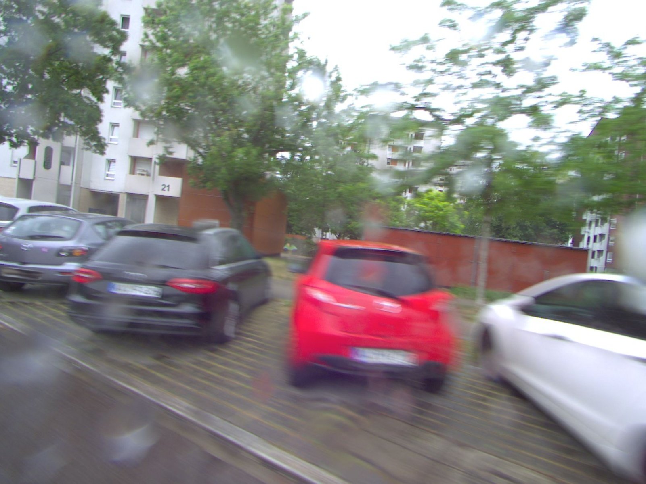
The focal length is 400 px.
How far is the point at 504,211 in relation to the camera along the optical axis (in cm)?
1012

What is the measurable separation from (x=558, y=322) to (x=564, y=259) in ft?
49.5

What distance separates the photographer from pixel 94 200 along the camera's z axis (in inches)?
1262

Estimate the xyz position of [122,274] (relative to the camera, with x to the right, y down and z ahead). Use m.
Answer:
(-2.16, 0.33, 4.42)

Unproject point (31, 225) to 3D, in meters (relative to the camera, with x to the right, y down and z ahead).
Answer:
(-5.21, -0.27, 7.44)

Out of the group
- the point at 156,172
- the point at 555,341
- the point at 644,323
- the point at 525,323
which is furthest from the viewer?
the point at 156,172

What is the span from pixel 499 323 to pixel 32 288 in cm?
809

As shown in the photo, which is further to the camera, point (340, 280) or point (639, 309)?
point (340, 280)

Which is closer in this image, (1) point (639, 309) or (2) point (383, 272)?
(1) point (639, 309)

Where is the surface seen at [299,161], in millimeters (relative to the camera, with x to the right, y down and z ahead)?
(-866, -2919, 15282)

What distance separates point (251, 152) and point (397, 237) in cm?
713

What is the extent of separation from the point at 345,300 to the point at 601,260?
74.2 m

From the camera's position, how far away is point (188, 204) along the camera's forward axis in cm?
1731

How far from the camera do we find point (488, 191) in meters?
8.85

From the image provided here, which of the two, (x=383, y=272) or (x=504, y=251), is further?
(x=504, y=251)

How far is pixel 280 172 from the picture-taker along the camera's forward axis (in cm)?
1336

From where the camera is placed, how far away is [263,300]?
309 inches

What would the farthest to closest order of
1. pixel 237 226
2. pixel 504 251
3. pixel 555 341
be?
pixel 504 251, pixel 237 226, pixel 555 341

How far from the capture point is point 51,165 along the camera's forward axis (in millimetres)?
29322

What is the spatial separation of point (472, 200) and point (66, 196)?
31.3m

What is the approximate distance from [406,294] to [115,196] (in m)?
35.3

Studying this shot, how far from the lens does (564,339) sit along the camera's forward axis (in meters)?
3.26

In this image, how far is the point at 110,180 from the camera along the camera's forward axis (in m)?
31.2
